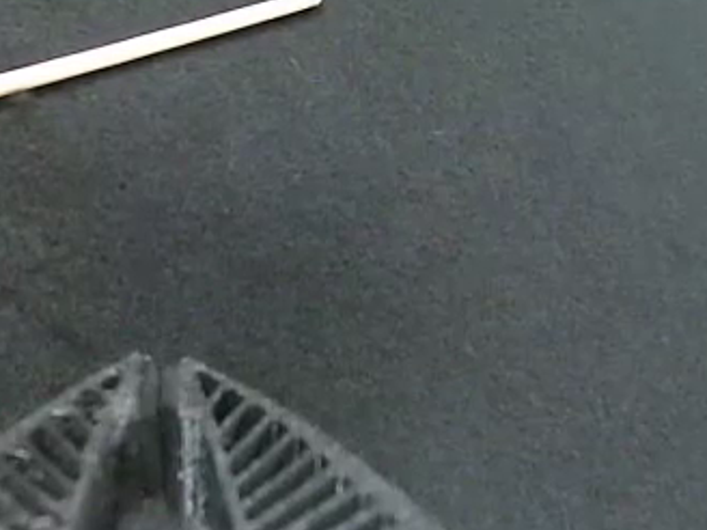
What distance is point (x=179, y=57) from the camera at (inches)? approximately 10.9 inches
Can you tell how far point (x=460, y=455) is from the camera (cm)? approximately 23.4 centimeters
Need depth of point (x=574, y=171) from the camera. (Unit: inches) approximately 12.3 inches
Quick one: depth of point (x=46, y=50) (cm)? approximately 25.9 centimeters
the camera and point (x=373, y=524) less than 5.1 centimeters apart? no
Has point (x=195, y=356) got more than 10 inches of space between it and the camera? no
